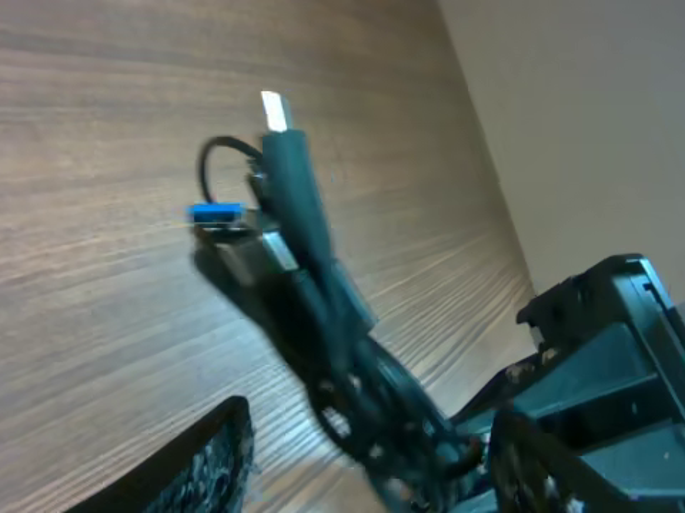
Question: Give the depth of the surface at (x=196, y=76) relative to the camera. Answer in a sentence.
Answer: The image puts the surface at (x=196, y=76) at a depth of 43.9 cm.

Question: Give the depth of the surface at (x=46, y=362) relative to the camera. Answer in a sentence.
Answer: The image puts the surface at (x=46, y=362) at a depth of 30.5 cm.

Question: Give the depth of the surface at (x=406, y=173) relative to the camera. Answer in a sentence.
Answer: The image puts the surface at (x=406, y=173) at a depth of 66.4 cm.

